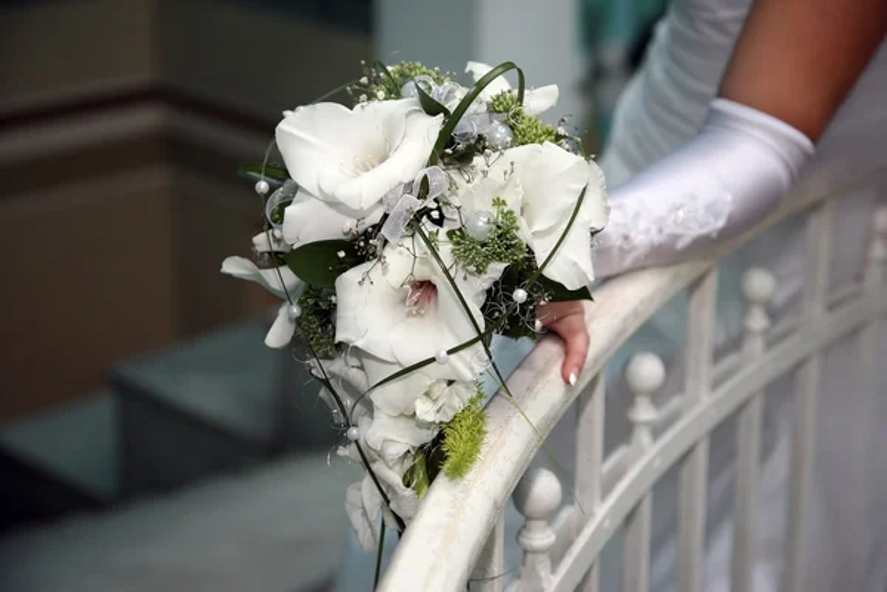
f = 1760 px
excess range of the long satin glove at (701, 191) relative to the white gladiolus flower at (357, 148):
11.1 inches
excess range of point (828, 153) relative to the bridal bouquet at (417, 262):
20.1 inches
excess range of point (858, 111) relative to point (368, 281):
23.4 inches
